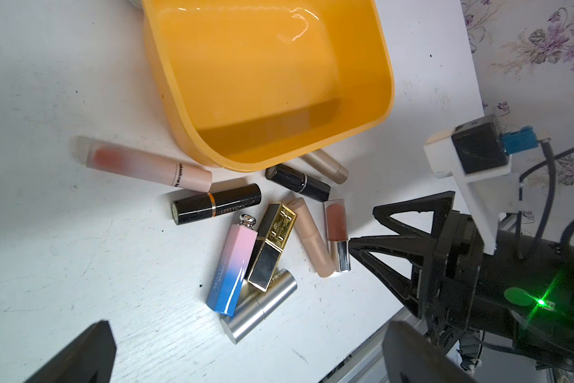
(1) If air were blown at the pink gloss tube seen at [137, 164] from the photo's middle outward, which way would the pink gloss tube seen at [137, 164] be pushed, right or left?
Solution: left
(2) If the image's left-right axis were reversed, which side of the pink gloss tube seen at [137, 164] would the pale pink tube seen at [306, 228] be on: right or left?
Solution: left
